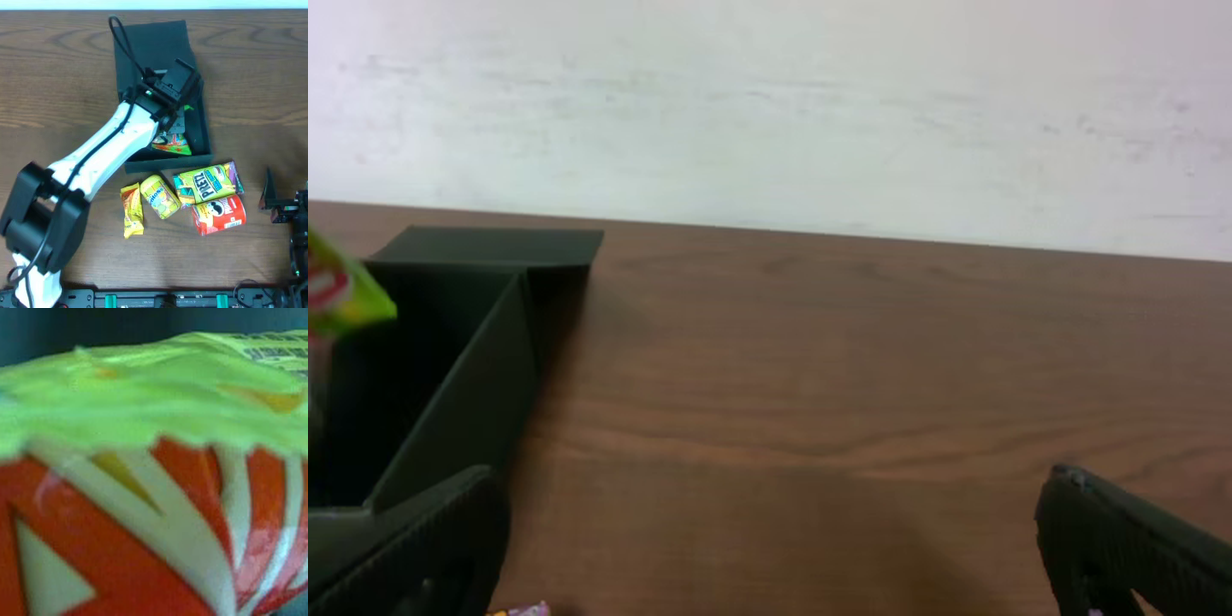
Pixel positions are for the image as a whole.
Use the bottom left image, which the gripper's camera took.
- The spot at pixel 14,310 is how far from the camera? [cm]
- 16.7 centimeters.
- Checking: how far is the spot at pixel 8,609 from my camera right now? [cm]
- 5.5 centimeters.
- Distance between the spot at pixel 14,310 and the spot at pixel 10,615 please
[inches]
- 5.3 inches.
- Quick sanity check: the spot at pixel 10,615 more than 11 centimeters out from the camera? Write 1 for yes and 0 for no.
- 0
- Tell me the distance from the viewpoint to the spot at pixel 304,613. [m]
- 0.201 meters.
